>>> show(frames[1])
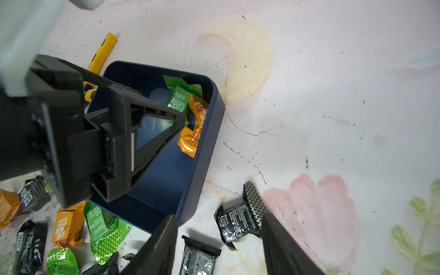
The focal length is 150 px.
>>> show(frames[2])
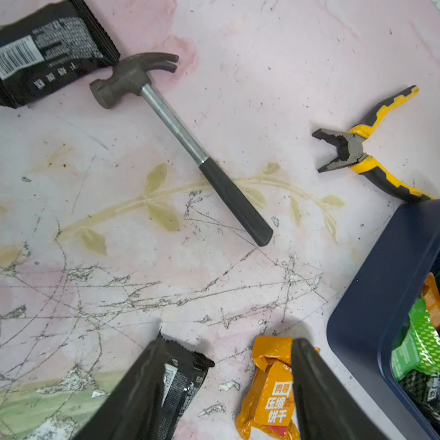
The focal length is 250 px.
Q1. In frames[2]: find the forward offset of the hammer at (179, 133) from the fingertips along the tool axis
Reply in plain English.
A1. It's 0.129 m.

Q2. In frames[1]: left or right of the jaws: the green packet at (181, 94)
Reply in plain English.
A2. It's left for the green packet at (181, 94).

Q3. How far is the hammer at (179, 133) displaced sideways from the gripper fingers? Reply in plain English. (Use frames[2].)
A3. I'd say 0.037 m left.

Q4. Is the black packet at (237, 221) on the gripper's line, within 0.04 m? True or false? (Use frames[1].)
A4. false

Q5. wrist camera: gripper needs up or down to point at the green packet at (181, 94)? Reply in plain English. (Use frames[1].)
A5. Shift up.

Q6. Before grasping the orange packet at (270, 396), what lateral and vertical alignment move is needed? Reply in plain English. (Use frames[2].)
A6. 0.031 m right and 0.106 m down, roughly.

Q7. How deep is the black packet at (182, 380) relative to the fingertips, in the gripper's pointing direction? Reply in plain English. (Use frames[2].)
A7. It's 0.035 m.

